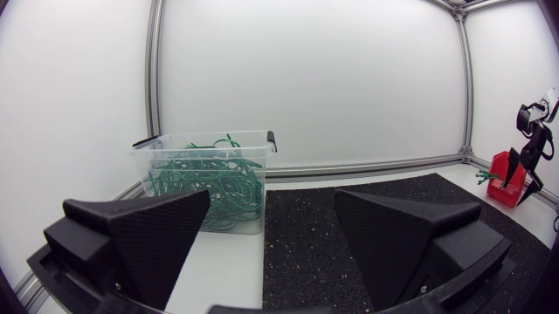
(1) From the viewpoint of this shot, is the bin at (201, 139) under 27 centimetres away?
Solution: no
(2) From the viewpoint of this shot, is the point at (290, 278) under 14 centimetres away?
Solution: no
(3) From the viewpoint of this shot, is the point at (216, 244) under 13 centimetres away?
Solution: no
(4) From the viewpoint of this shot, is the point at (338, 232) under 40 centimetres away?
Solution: yes
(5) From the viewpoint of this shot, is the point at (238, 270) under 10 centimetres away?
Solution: no
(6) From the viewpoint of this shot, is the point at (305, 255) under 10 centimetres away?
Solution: no
